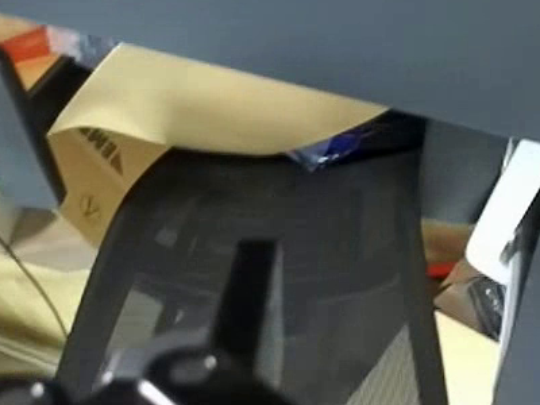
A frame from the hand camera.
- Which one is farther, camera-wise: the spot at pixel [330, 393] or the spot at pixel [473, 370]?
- The spot at pixel [473, 370].
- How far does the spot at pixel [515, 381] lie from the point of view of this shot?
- Approx. 104 cm.
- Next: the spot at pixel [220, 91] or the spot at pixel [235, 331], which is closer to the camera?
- The spot at pixel [235, 331].
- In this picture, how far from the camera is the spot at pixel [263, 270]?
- Approx. 14 cm.
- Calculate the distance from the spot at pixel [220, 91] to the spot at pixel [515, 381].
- Approx. 49 cm.
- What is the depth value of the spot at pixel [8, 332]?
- Approx. 300 cm.
